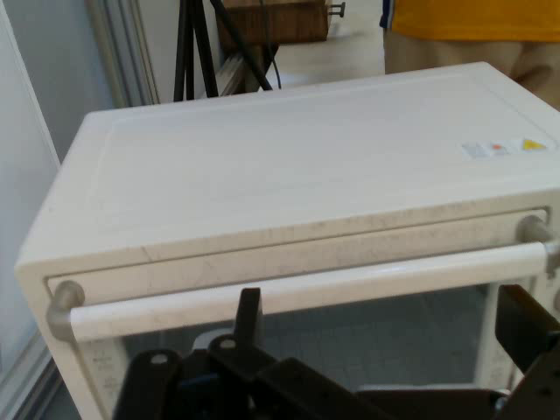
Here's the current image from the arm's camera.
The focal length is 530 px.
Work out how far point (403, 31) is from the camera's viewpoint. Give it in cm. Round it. 108 cm
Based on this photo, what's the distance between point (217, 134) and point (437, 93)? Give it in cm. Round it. 26 cm
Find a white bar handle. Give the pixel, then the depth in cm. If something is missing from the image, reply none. (307, 294), 38 cm
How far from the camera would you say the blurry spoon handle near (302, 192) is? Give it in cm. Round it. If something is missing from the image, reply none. none
